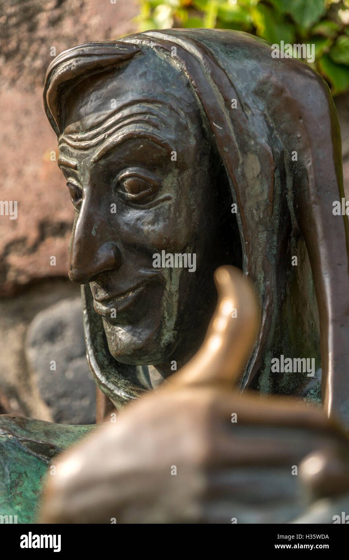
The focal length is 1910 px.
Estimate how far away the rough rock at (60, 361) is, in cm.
185.0
